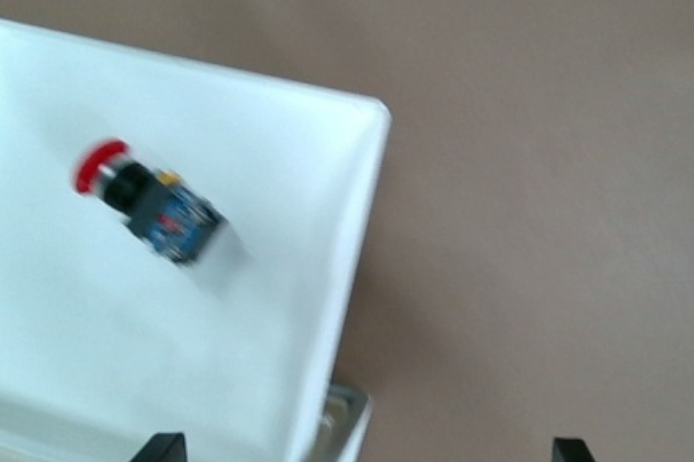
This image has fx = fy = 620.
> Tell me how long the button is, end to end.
8.2 centimeters
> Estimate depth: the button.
34.3 centimeters
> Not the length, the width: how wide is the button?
3.8 centimeters
